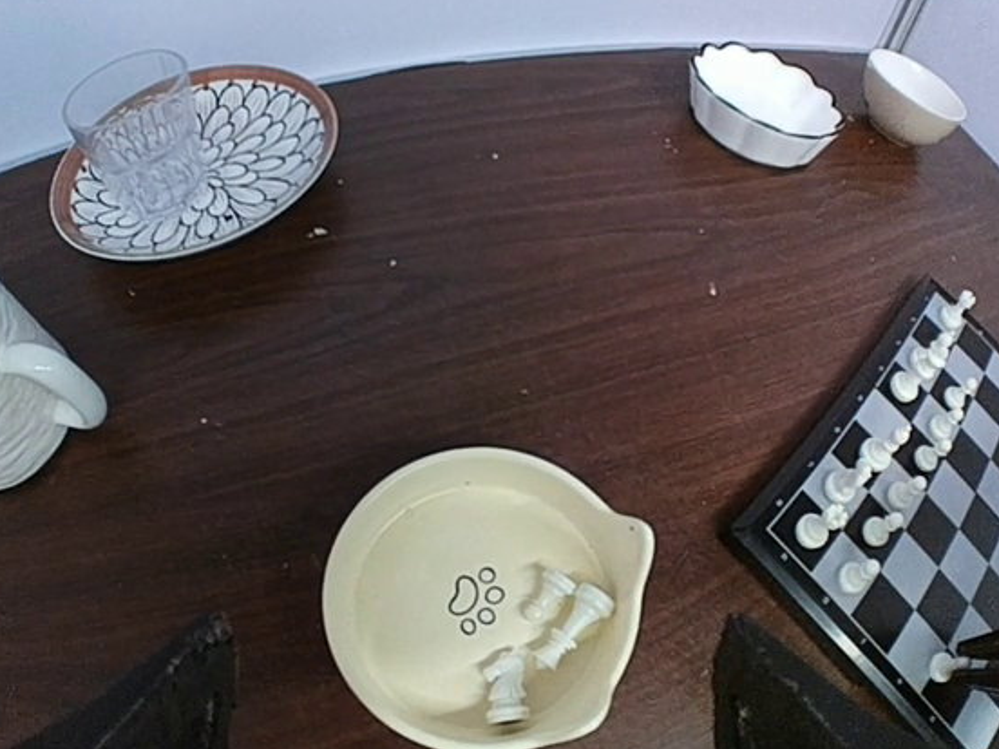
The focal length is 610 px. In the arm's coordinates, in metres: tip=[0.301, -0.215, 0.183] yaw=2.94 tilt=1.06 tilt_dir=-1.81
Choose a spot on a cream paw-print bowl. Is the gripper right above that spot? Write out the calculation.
Cream paw-print bowl: at (437, 565)
Spot straight below the gripper: (450, 695)
Offset right in the image ≈ -0.007 m
Offset up in the image ≈ 0.058 m
Image right, in the arm's axes = (cos(yaw), sin(yaw)) = (cos(2.94), sin(2.94)) = (-0.980, 0.200)
Image up, in the arm's axes = (-sin(yaw), cos(yaw)) = (-0.200, -0.980)
Move = offset right × image right + offset up × image up = -0.007 × (-0.980, 0.200) + 0.058 × (-0.200, -0.980) = (-0.005, -0.058) m
Goal = tip + move = (0.301, -0.215) + (-0.005, -0.058) = (0.296, -0.273) m
Distance to move = √((-0.005)² + (-0.058)²) = 0.058 m
Lined up (within 0.02 m)? 0.058 ≥ 0.02, so no
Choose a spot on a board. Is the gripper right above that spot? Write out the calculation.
Board: at (954, 579)
Spot straight below the gripper: (450, 695)
Offset right in the image ≈ 0.271 m
Offset up in the image ≈ 0.026 m
Image right, in the arm's axes = (cos(yaw), sin(yaw)) = (cos(2.94), sin(2.94)) = (-0.980, 0.200)
Image up, in the arm's axes = (-sin(yaw), cos(yaw)) = (-0.200, -0.980)
Move = offset right × image right + offset up × image up = 0.271 × (-0.980, 0.200) + 0.026 × (-0.200, -0.980) = (-0.271, 0.029) m
Goal = tip + move = (0.301, -0.215) + (-0.271, 0.029) = (0.030, -0.186) m
Distance to move = √((-0.271)² + 0.029²) = 0.273 m
Lined up (within 0.02 m)? 0.273 ≥ 0.02, so no
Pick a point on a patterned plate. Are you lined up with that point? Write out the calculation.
Patterned plate: at (266, 122)
Spot straight below the gripper: (450, 695)
Offset right in the image ≈ -0.147 m
Offset up in the image ≈ 0.365 m
Image right, in the arm's axes = (cos(yaw), sin(yaw)) = (cos(2.94), sin(2.94)) = (-0.980, 0.200)
Image up, in the arm's axes = (-sin(yaw), cos(yaw)) = (-0.200, -0.980)
Move = offset right × image right + offset up × image up = -0.147 × (-0.980, 0.200) + 0.365 × (-0.200, -0.980) = (0.071, -0.387) m
Goal = tip + move = (0.301, -0.215) + (0.071, -0.387) = (0.372, -0.602) m
Distance to move = √(0.071² + (-0.387)²) = 0.393 m
Lined up (within 0.02 m)? 0.393 ≥ 0.02, so no
